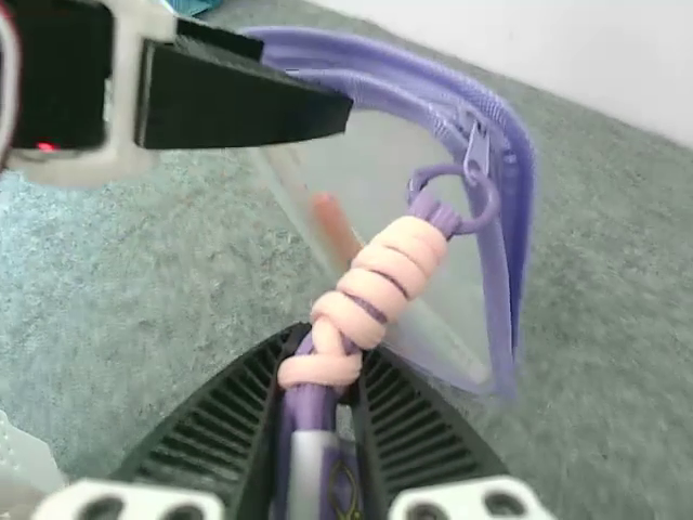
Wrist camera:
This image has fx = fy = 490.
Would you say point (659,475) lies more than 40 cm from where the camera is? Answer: No.
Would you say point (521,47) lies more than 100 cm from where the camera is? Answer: No.
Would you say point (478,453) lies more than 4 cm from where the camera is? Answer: Yes.
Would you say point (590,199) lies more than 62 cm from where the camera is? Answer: No.
